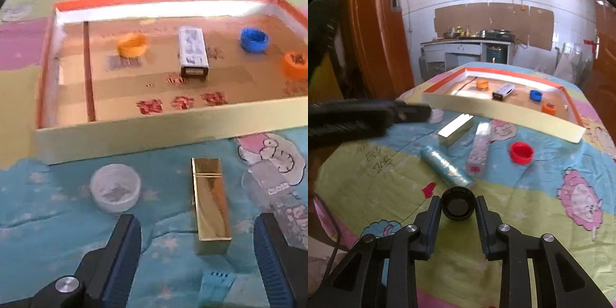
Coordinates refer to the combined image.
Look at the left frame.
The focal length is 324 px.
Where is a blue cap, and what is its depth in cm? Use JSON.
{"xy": [254, 40], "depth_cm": 34.4}
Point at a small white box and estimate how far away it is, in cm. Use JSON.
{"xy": [194, 52], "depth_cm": 29.7}
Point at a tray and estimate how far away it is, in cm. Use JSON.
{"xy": [203, 132], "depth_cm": 23.1}
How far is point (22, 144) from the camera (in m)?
0.21
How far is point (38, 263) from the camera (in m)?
0.15
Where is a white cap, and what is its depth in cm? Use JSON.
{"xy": [116, 188], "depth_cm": 19.1}
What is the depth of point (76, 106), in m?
0.25
